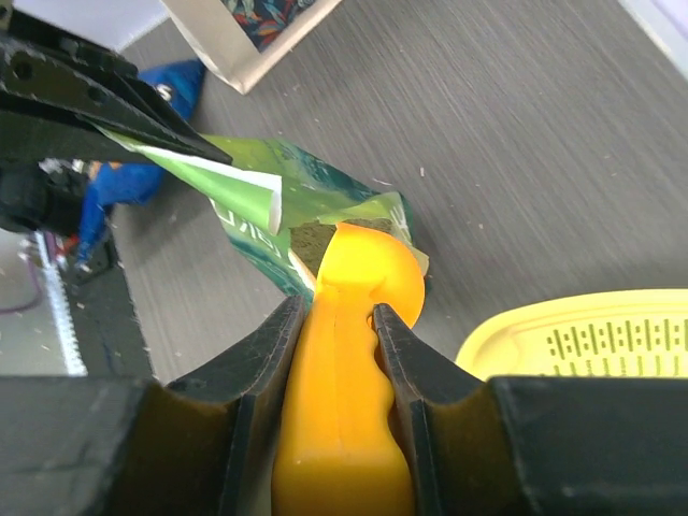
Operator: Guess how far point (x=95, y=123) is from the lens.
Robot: 22.1 cm
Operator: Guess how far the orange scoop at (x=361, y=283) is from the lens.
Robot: 17.0 cm
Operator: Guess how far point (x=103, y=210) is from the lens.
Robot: 47.1 cm
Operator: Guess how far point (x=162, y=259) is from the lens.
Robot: 57.5 cm
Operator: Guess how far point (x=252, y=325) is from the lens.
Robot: 52.1 cm
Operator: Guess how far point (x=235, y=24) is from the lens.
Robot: 50.5 cm
